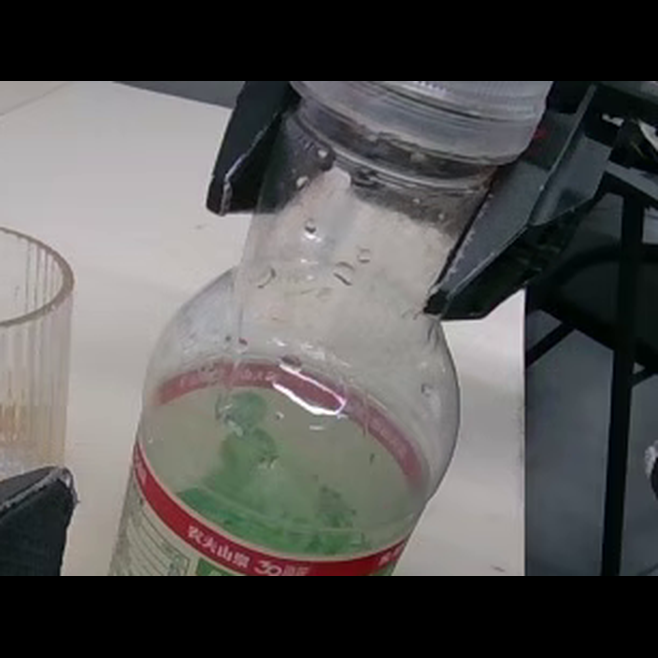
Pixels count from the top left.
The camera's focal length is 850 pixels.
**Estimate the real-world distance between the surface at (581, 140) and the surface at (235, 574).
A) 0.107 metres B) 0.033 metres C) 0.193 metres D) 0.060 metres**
A)

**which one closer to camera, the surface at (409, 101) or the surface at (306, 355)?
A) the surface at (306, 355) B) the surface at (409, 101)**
B)

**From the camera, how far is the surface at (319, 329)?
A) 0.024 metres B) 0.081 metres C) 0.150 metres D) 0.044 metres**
C)

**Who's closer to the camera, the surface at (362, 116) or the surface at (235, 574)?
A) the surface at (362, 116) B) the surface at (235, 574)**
A)

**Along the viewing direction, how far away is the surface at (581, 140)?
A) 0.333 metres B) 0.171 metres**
B)

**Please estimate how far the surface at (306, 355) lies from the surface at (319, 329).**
0.005 metres

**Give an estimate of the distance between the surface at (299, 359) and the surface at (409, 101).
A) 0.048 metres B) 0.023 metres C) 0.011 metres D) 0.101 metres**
A)

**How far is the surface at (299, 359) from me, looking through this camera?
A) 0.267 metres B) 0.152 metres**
B)

